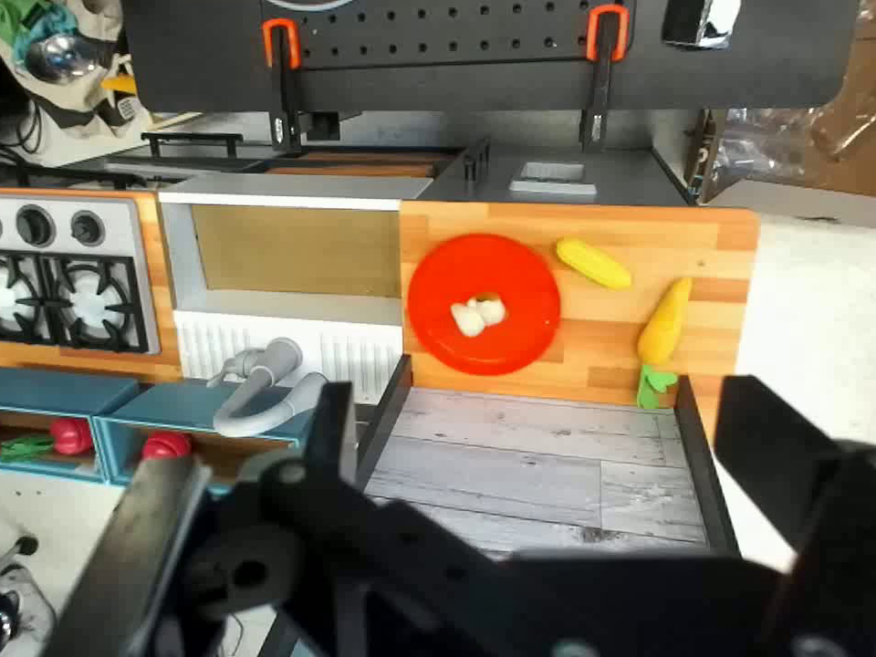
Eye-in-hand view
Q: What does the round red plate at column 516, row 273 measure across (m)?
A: The round red plate at column 516, row 273 measures 0.182 m across.
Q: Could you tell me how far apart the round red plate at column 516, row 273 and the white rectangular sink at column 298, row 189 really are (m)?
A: The distance from the round red plate at column 516, row 273 to the white rectangular sink at column 298, row 189 is 0.311 m.
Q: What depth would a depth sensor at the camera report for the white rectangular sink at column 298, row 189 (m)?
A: The camera is separated from the white rectangular sink at column 298, row 189 by 0.867 m.
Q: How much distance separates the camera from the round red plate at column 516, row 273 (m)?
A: In this image, the depth of the round red plate at column 516, row 273 is roughly 0.760 m.
